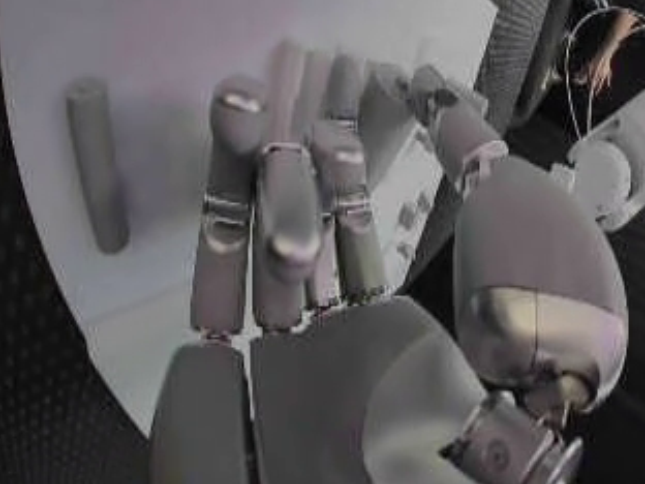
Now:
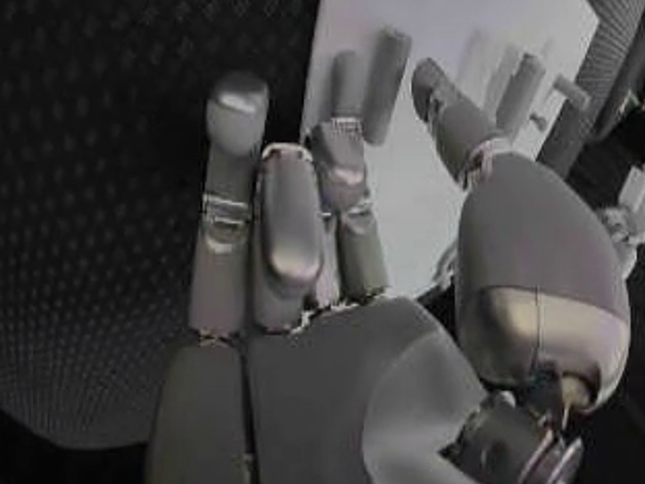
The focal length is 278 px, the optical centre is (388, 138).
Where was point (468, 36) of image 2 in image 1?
[250, 72]
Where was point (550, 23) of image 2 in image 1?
[420, 16]
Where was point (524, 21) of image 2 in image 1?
[365, 23]
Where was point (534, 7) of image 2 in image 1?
out of view
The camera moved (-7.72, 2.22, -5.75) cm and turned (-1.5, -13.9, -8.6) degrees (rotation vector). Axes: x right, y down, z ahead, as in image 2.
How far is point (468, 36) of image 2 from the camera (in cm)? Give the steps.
In image 1: (250, 72)
Lens distortion: too large to triangulate
Depth ≈ 17.0 cm
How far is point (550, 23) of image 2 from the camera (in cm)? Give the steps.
In image 1: (420, 16)
Lens distortion: too large to triangulate
Depth ≈ 22.4 cm
